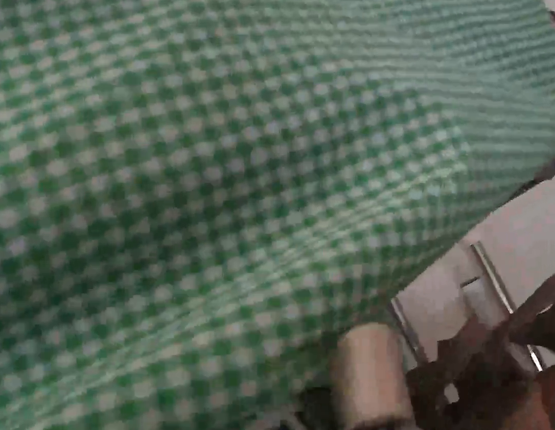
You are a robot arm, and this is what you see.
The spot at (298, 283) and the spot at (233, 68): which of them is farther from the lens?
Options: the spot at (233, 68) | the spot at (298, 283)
the spot at (233, 68)

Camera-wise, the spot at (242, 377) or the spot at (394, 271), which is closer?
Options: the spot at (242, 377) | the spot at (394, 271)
the spot at (242, 377)

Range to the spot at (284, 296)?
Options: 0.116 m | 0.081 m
0.116 m

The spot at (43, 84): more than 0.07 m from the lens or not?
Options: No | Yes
Yes

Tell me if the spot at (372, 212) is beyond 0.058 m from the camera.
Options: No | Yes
Yes

